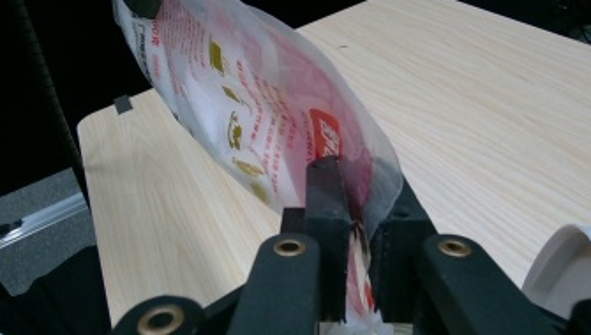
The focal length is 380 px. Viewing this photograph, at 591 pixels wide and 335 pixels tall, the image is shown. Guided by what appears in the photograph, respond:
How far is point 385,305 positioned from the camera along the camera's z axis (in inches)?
3.14

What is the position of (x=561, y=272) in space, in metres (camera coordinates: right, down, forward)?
(0.092, 0.036, 0.127)

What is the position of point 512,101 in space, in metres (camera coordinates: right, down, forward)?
(0.237, -0.072, 0.402)

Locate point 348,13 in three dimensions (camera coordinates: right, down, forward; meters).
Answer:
(0.089, -0.258, 0.633)

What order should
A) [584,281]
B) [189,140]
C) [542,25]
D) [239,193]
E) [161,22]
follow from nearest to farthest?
[584,281] → [161,22] → [239,193] → [189,140] → [542,25]

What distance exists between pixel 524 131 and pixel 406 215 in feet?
1.181

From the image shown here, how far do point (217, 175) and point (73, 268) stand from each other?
0.697ft

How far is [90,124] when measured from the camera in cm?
53.1

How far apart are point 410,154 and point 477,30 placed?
269 millimetres

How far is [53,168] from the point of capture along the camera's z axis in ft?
4.292

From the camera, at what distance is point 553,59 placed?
44.2cm

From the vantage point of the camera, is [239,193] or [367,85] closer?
[239,193]

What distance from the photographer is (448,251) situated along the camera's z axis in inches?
2.70

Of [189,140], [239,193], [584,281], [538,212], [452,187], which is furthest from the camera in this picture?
[189,140]

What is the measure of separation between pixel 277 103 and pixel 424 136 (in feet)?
0.971

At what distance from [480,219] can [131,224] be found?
0.322 meters

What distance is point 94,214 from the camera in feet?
1.322

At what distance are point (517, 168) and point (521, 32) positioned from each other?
263 millimetres

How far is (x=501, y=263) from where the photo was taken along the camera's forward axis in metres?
0.278

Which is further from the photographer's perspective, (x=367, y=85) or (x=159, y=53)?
(x=367, y=85)

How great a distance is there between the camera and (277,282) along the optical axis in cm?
6.1

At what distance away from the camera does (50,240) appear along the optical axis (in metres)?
1.212
